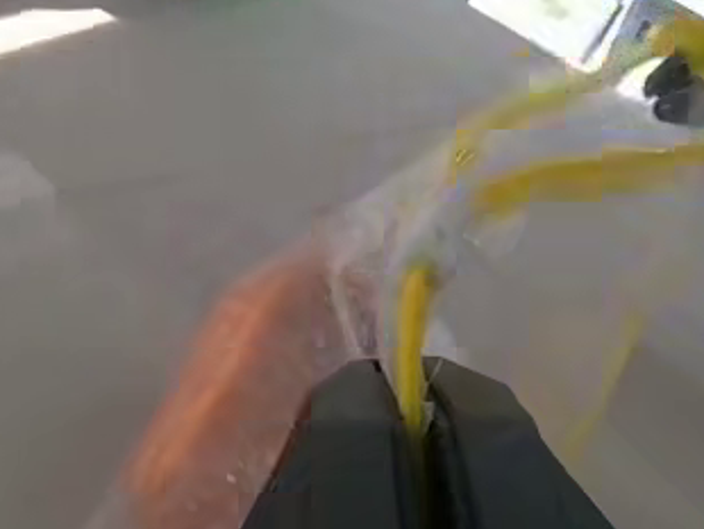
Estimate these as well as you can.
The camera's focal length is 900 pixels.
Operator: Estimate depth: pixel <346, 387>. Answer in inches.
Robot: 3.4 inches.
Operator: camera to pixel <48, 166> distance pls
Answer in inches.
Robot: 12.7 inches from the camera.
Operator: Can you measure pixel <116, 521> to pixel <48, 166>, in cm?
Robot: Estimated: 16.5 centimetres.
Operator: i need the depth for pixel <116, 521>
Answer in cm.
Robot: Somewhere near 19.9 centimetres.
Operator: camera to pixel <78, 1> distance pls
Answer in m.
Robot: Looks like 0.468 metres.
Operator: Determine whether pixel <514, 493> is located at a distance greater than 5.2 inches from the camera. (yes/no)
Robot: No.
